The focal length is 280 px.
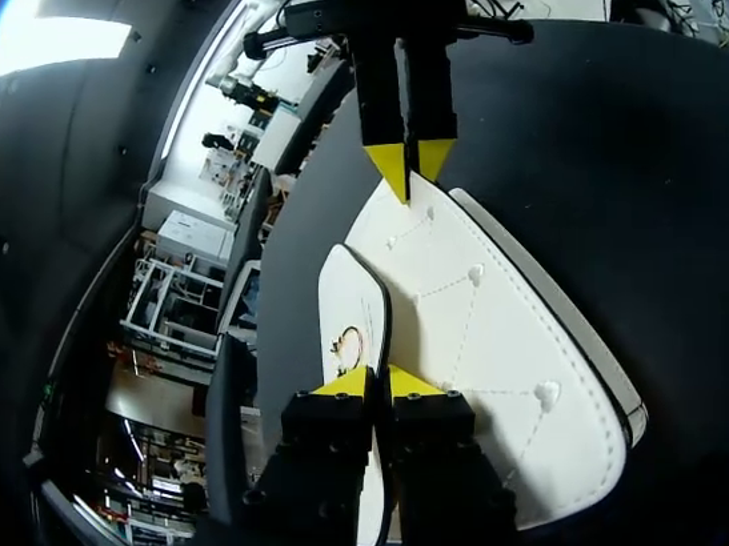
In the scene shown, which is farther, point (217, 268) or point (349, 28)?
point (217, 268)

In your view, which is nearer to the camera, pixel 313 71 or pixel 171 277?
pixel 171 277

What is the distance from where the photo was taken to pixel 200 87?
12.932 feet

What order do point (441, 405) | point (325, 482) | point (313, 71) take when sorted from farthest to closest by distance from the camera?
point (313, 71), point (441, 405), point (325, 482)

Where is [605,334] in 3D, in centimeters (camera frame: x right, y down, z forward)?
(11.0, 2.9, 9.2)

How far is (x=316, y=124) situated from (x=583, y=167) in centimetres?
141.9

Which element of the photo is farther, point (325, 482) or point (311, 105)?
point (311, 105)

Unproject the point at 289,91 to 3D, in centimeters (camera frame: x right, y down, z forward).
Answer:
(-141.4, -333.4, 429.2)

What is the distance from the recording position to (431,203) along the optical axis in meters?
0.130

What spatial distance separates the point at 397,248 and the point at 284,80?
5524 millimetres

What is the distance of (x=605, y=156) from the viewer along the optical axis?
0.347 ft

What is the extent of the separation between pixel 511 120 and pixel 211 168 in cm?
625.8

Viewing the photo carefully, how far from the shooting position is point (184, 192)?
4.994 m

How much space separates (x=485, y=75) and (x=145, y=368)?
13.032 feet

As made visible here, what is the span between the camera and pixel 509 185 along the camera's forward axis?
0.165 m

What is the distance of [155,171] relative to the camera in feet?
14.807

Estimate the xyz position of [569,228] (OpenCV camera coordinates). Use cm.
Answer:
(11.1, -2.4, 12.2)

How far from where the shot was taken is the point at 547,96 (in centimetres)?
14.7

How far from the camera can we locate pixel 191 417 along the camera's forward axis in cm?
396.1

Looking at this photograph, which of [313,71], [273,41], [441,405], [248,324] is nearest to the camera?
[441,405]

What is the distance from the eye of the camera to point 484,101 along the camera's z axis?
205mm

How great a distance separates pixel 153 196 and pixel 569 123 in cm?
644.0

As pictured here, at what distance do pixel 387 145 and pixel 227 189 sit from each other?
6171mm
